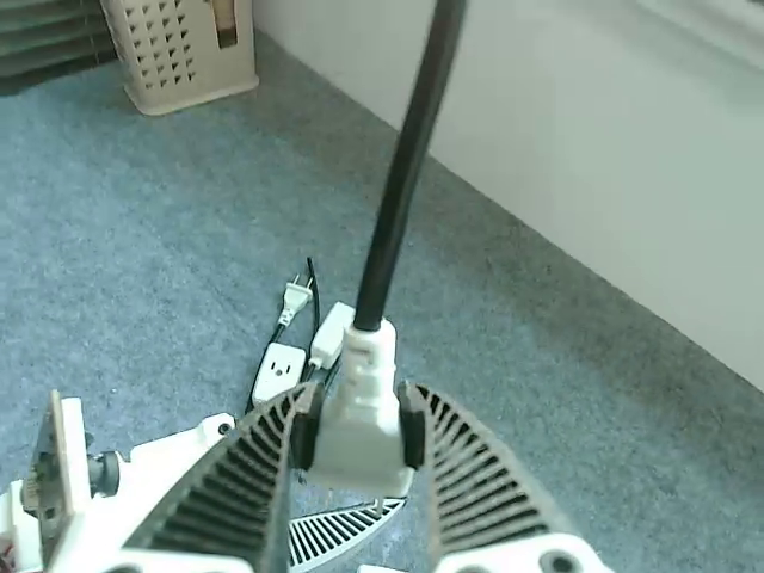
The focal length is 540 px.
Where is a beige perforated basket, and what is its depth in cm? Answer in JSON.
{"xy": [184, 59], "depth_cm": 57.6}
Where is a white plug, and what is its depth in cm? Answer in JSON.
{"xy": [279, 373], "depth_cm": 41.3}
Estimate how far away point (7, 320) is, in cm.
42.7
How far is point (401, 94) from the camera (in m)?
0.604
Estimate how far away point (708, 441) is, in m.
0.460
